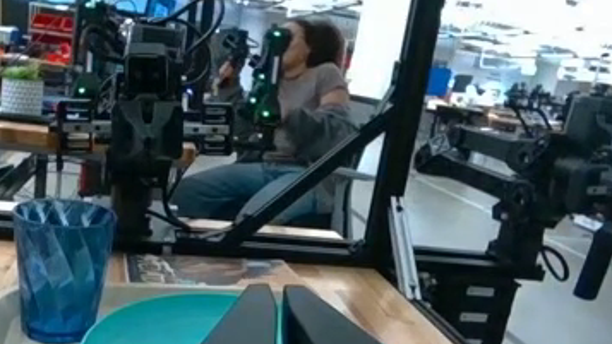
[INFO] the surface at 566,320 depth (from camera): 3.39 m
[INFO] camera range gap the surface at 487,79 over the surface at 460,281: 4.51 m
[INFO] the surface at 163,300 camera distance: 0.53 m
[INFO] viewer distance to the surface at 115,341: 0.46 m
